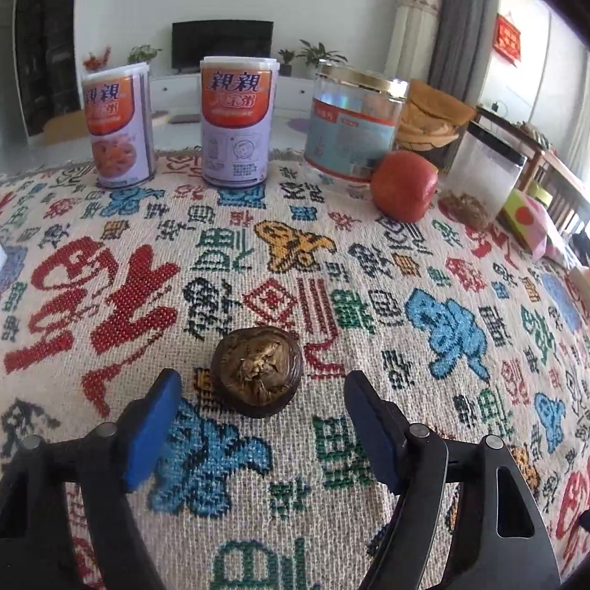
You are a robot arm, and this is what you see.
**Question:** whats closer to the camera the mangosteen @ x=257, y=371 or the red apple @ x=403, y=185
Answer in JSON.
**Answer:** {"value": "mangosteen"}

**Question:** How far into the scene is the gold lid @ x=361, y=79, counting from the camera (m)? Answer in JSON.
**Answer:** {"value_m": 0.17}

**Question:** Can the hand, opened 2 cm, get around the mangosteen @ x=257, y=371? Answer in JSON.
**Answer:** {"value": false}

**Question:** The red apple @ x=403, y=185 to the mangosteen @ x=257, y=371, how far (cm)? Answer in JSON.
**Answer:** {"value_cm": 19}

